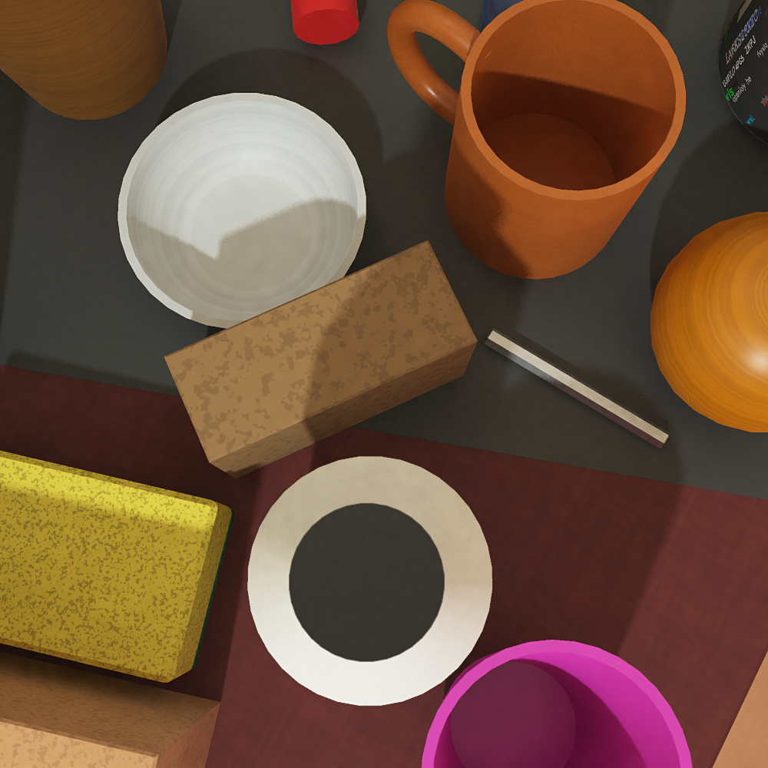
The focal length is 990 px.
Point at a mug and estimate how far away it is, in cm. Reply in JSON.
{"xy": [546, 124], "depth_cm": 37.6}
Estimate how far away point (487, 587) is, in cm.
23.5
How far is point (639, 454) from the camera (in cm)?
35.7
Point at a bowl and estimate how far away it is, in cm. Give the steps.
Position in the image: (240, 207)
Edge pixels: (125, 253), (351, 153)
Size in the image = sqrt((351 - 125)**2 + (253 - 153)**2) = 247 px
Actual size ~ 8.6 cm
Depth = focal length * actual size / size in the image = 990 * 8.6 / 247 = 34.5 cm
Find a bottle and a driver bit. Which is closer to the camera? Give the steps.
Bottle: at (369, 580), depth ~ 18.9 cm
Driver bit: at (577, 388), depth ~ 35.5 cm
Compare the depths: 18.9 < 35.5
Answer: bottle
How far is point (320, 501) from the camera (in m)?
0.22
